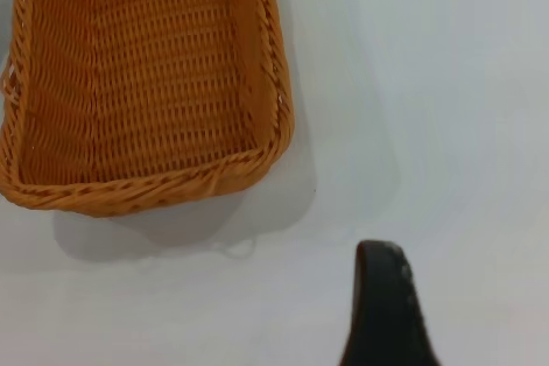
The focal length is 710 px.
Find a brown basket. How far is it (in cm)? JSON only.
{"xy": [139, 39], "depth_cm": 58.8}
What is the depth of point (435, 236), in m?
0.478
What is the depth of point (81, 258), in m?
0.503
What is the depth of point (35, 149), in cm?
48.0
